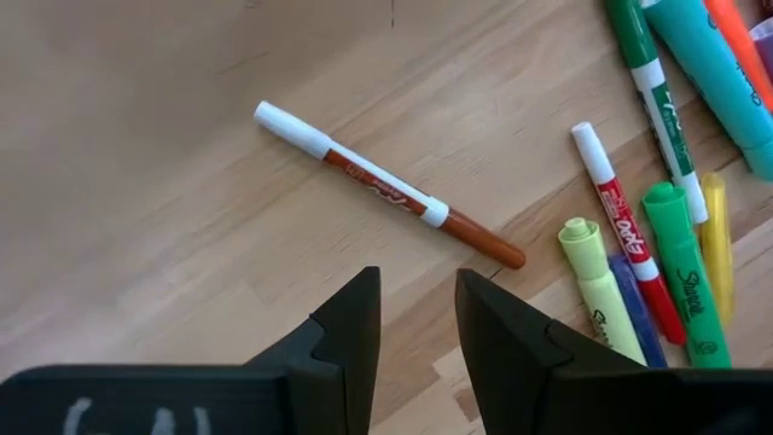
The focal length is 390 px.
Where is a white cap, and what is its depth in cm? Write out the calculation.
Position in the image: (294, 129)
Edge pixels: (257, 109), (328, 149)
Apparent size = sqrt((328 - 257)**2 + (149 - 109)**2) = 81 px
Physical size ~ 3.2 cm
Depth = focal length * physical size / apparent size = 390 * 3.2 / 81 = 15.4 cm
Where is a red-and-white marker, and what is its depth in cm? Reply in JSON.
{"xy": [626, 230], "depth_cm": 19.5}
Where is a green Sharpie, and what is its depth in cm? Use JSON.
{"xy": [680, 261], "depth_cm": 20.0}
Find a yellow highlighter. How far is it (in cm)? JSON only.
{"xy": [598, 286], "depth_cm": 19.3}
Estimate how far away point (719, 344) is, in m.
0.212
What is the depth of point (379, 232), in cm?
17.9
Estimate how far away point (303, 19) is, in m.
0.155
